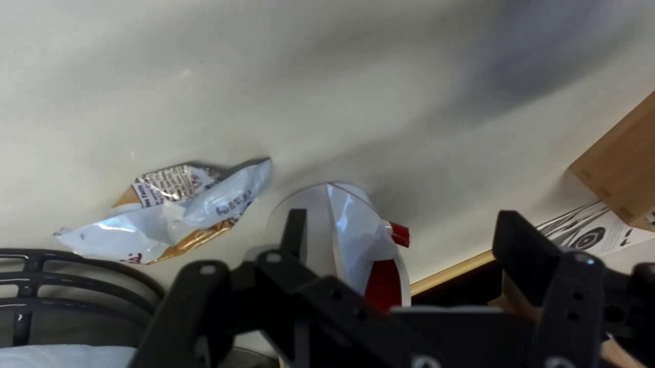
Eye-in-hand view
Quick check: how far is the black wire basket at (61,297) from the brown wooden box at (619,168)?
My estimate is 37.0 centimetres.

